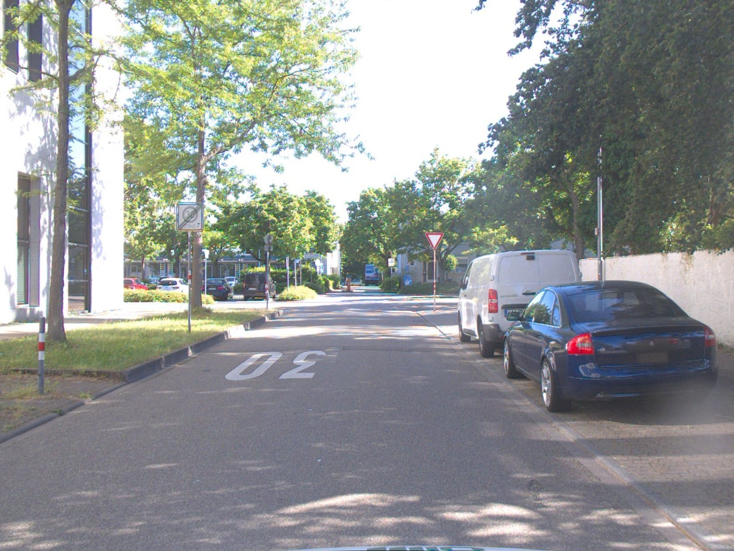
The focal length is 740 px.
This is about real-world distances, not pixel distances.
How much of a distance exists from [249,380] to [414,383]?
2492mm

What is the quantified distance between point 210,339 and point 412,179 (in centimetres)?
4287

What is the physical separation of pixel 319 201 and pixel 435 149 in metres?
10.1

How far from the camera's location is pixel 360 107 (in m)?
25.7

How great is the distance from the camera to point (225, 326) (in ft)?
65.1

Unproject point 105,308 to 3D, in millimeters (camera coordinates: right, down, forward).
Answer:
(-10001, 1200, 28679)

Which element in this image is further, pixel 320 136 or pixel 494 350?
pixel 320 136

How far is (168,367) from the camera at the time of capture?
13.1 meters

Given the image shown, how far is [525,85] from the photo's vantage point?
7326 millimetres

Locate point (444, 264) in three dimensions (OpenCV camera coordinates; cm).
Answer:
(637, -84, 6076)

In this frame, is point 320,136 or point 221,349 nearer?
point 221,349

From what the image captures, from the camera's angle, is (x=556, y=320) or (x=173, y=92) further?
(x=173, y=92)

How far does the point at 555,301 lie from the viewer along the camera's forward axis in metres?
9.02

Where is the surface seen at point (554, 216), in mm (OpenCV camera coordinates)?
(10423, -3140, 40838)

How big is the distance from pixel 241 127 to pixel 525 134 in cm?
2014

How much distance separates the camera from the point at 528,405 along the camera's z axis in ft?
29.6

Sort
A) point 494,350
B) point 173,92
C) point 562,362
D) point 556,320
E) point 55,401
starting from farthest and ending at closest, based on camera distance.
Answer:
point 173,92
point 494,350
point 55,401
point 556,320
point 562,362

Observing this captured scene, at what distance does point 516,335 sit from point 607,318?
3.03m

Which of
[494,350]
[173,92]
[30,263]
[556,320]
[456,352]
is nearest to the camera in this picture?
[556,320]

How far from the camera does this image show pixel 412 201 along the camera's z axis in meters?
58.5

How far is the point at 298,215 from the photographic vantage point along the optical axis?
169 feet

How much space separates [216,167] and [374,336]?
11.7m

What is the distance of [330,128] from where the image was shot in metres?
26.1
